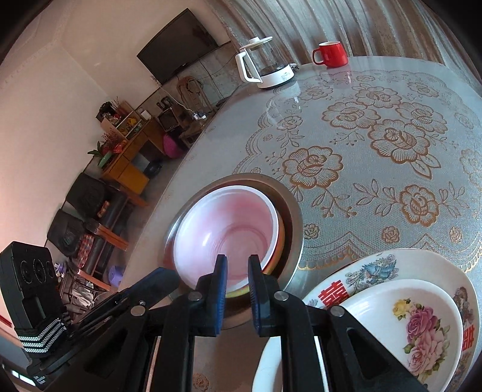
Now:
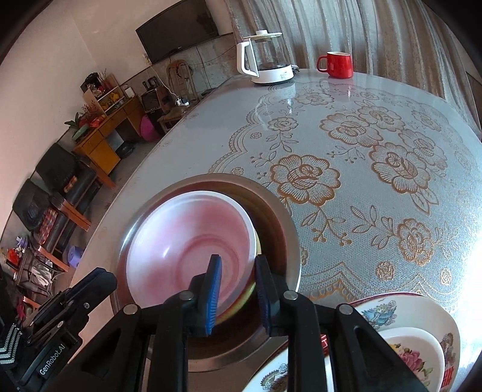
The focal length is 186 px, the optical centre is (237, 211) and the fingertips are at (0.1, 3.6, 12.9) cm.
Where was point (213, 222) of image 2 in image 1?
[242, 211]
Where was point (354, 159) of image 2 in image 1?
[354, 141]
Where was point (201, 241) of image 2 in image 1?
[234, 229]
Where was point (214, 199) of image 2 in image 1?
[241, 191]
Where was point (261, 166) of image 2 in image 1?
[274, 163]
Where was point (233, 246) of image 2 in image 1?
[261, 229]
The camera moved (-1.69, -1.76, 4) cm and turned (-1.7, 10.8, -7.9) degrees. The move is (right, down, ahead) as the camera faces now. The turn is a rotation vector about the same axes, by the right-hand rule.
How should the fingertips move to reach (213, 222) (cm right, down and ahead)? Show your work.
Match in image 1: (242, 211)
Lens distortion: small
Without the rotation = (242, 211) rotated by (1.7, -10.8, 7.9) degrees = (207, 204)
Disparity in y = 204 - 222 = -18 px
Pixels from centre = 204 - 211 = -7 px
Depth = (focal length * move down - pixels from centre * move ahead) / disparity = (186 * (-1.76) - (-7) * 4) / (-18) = (-327.36 - (-28)) / (-18) = -299.36 / (-18) = 16.6 cm
Right of the camera = (x - centre x) * depth / focal length = (213 - 237) * 16.6 / 186 = -2.1 cm
Down from the camera = (y - centre y) * depth / focal length = (222 - 211) * 16.6 / 186 = 1.0 cm
Offset = (right, down, depth) - fingertips = (-2.1, 1.0, 16.6) - (0.1, 3.6, 12.9) = (-2.2, -2.6, 3.7) cm
If I closed now, would that point be between the fingertips? no
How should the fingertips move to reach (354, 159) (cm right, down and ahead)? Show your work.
Match in image 1: (354, 141)
Lens distortion: too large to triangulate
Depth ~ 21.2 cm
Right of the camera ~ 16.2 cm
Down from the camera ~ -7.2 cm
Offset = (right, down, depth) - fingertips = (16.2, -7.2, 21.2) - (0.1, 3.6, 12.9) = (16.1, -10.8, 8.3) cm
If I closed now, would that point be between the fingertips? no
